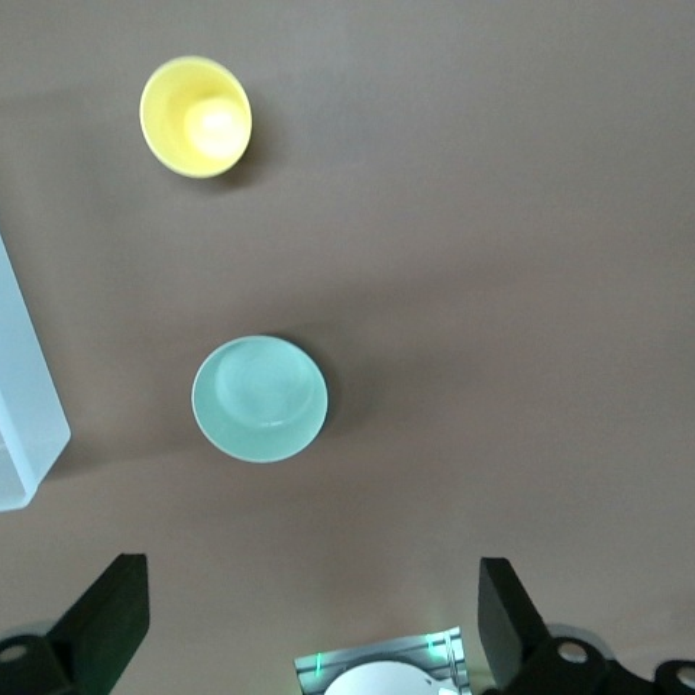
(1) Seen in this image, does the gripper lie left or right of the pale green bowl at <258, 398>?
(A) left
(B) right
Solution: (B)
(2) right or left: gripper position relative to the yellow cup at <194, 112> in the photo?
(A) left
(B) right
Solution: (B)
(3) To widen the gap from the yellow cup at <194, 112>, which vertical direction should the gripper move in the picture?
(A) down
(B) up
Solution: (A)
